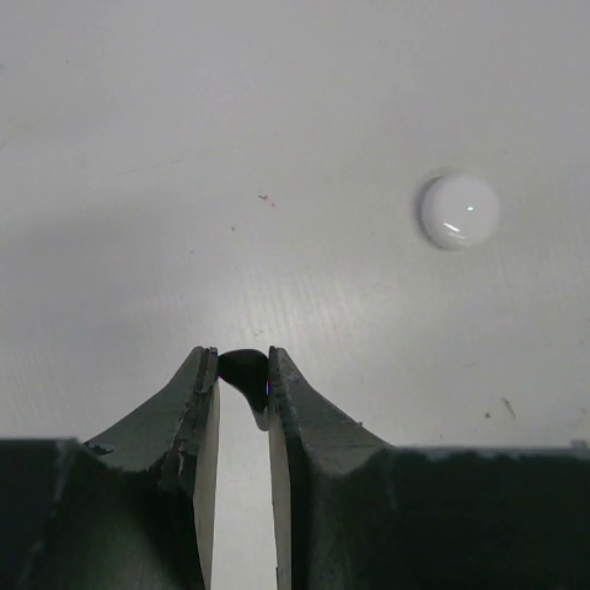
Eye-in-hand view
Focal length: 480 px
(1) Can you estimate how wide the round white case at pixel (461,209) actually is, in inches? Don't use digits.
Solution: Two inches
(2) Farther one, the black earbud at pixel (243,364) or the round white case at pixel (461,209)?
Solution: The round white case
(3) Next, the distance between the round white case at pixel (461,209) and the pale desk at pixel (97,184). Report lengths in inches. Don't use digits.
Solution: Nine inches
